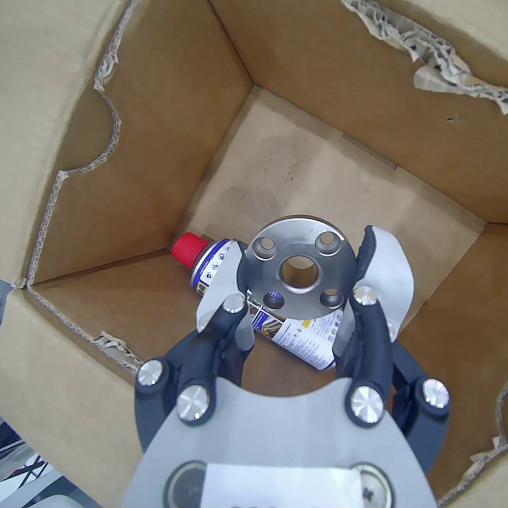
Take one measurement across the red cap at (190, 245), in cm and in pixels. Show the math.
Physical size ≈ 3.1 cm
Opposite edges: (179, 261), (197, 236)
Size in the image = √((197 − 179)² + (261 − 236)²) = 31 px
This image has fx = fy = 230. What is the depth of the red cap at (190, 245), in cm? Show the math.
Distance from the camera = focal length × physical size ÷ size in the image = 230 × 3.1 ÷ 31 = 23.0 cm
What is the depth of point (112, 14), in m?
0.104
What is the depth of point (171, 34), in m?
0.134
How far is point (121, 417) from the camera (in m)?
0.134
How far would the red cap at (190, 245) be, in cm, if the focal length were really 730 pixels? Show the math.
Distance from the camera = focal length × physical size ÷ size in the image = 730 × 3.1 ÷ 31 = 73.0 cm
